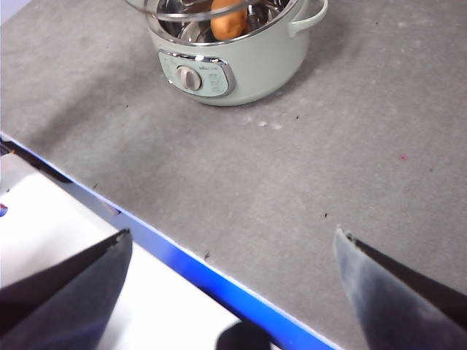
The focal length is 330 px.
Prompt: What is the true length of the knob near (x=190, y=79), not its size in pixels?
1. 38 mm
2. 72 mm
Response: 1

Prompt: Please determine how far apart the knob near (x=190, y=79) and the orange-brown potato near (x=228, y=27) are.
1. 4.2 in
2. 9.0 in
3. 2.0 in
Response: 1

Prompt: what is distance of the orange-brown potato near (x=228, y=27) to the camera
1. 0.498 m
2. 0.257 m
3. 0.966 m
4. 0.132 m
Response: 1

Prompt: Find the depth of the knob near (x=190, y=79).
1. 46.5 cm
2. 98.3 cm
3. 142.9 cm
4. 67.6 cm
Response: 1

